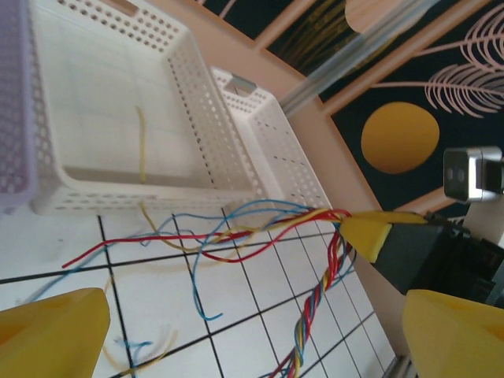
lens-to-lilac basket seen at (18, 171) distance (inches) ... 9.0
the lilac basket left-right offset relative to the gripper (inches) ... 6.9 left
